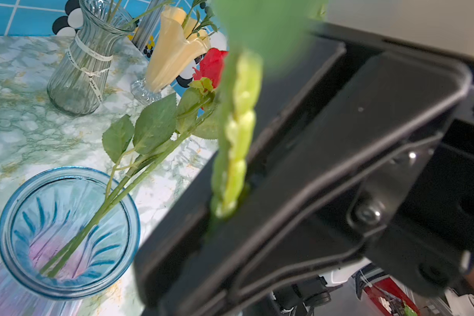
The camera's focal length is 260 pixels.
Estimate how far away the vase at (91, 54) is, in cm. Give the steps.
Actual span: about 22.1 cm
Edges: (70, 114), (110, 3)
Span in the image = sqrt((110 - 70)^2 + (114 - 3)^2) = 118 px
Distance = focal length * actual span / span in the image = 260 * 22.1 / 118 = 48.7 cm
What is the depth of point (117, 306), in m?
0.385
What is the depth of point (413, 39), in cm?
8.5
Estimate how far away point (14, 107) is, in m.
0.479
